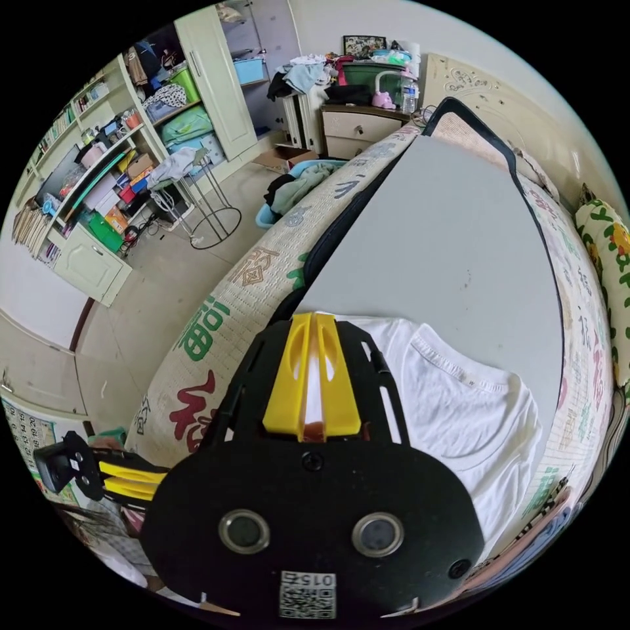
Input: What distance separates the spot at (x=436, y=259) from the camera?
a) 0.45m
b) 0.90m
c) 0.11m
d) 0.23m
Output: d
Input: How far into the scene is the spot at (x=186, y=357), counting from the camera?
a) 0.14m
b) 0.38m
c) 0.62m
d) 0.23m
Output: d
Input: Report the depth value at the spot at (x=227, y=299).
a) 0.26m
b) 0.15m
Output: a
Input: Which of the two, the spot at (x=228, y=182) or the spot at (x=351, y=343), is further from the camera?
a) the spot at (x=351, y=343)
b) the spot at (x=228, y=182)
Output: b
Input: Is the spot at (x=169, y=330) more distant from the camera than 0.5m?
a) No
b) Yes
Output: b
